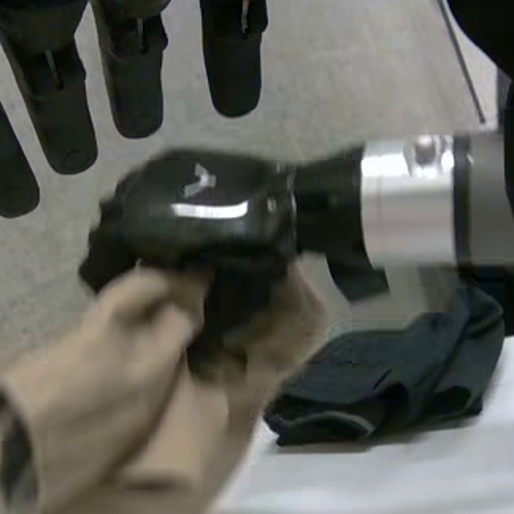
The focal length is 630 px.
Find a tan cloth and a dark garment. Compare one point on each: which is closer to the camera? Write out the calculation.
Tan cloth: pixel (126, 441), depth ≈ 30.7 cm
Dark garment: pixel (375, 384), depth ≈ 62.8 cm
Compare the depths: 30.7 < 62.8
Answer: tan cloth
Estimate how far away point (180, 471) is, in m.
0.315
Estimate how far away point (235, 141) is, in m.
1.179
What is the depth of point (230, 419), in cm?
37.1
